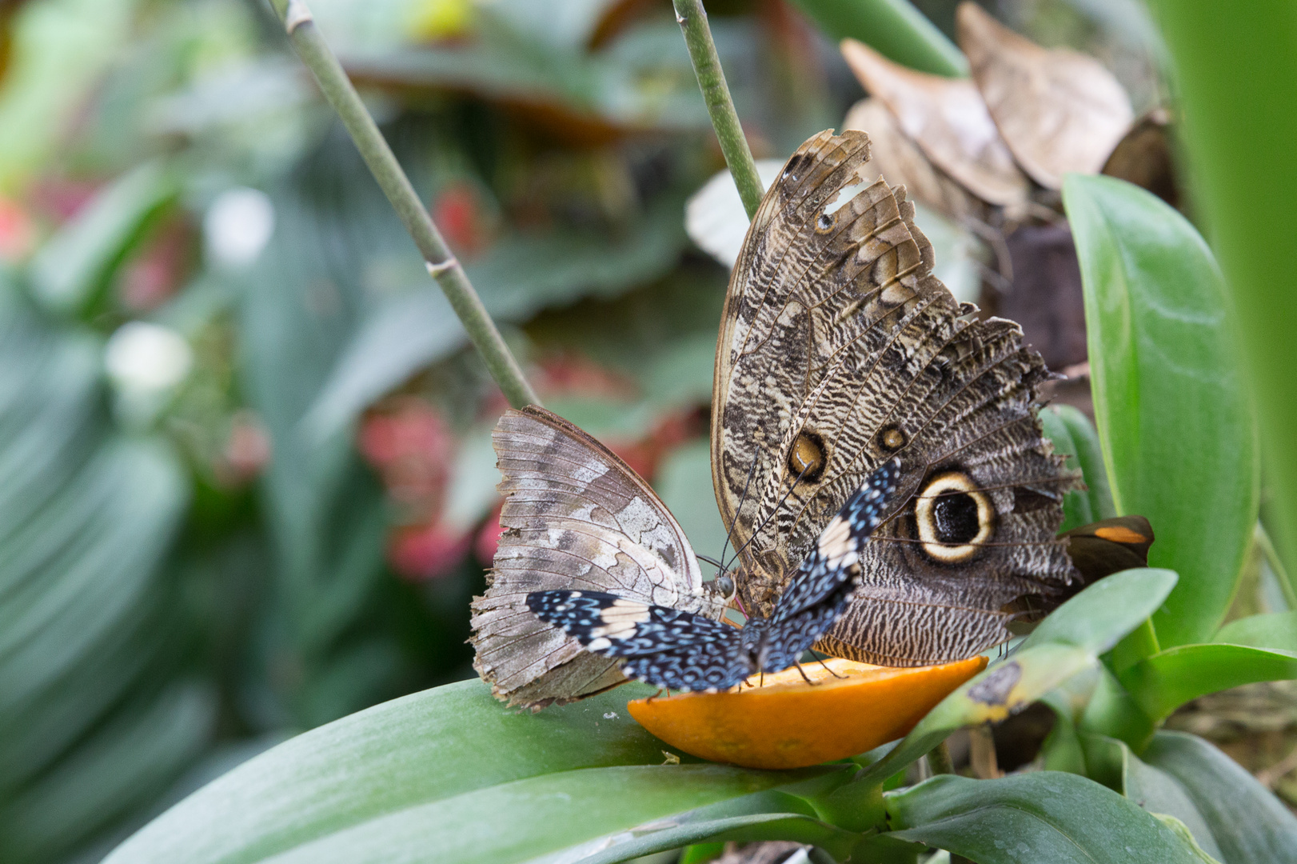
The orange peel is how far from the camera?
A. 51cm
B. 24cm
B. 24cm
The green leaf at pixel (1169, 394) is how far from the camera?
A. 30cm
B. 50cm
A. 30cm
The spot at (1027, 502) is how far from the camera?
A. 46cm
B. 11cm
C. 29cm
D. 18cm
C. 29cm
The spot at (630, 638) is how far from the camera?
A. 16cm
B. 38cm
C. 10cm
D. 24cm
D. 24cm
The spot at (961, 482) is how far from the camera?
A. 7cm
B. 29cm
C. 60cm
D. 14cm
B. 29cm
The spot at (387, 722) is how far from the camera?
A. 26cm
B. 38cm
A. 26cm
